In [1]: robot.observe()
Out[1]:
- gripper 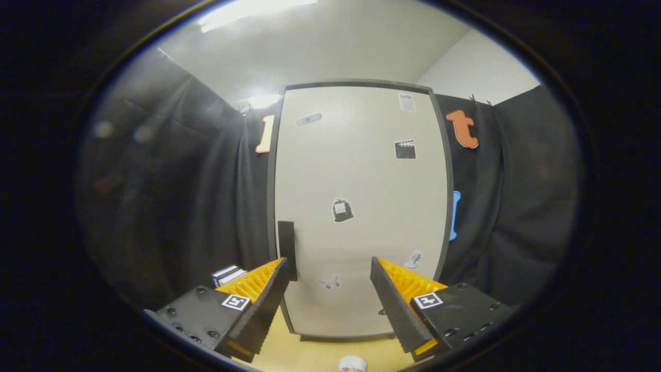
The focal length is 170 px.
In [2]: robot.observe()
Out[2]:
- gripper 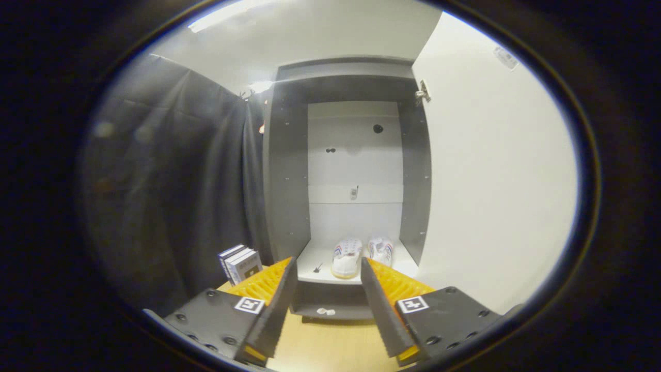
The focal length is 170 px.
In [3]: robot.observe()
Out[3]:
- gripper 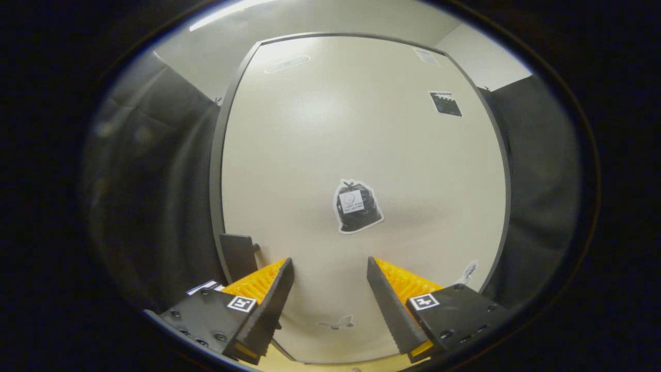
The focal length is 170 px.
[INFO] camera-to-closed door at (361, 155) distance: 15 centimeters
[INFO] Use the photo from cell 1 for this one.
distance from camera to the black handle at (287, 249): 29 centimeters
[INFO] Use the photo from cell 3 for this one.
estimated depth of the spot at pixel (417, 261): 14 centimeters
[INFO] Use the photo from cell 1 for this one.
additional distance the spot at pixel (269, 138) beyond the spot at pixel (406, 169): 66 centimeters
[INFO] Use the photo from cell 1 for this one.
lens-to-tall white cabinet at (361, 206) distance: 30 centimeters
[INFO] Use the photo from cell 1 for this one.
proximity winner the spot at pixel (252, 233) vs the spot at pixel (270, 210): the spot at pixel (270, 210)
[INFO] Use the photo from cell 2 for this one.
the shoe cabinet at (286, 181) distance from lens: 43 centimeters
